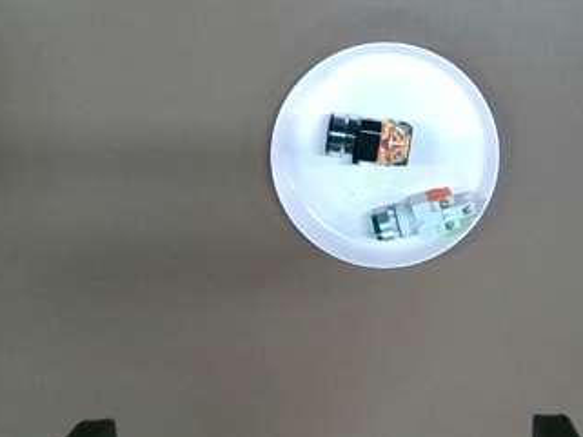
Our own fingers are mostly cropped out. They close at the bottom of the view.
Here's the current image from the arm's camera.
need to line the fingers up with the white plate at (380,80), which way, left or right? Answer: right
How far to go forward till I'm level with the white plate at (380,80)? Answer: 0.418 m
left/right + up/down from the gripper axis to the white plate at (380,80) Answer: right: 0.022 m / up: 0.088 m
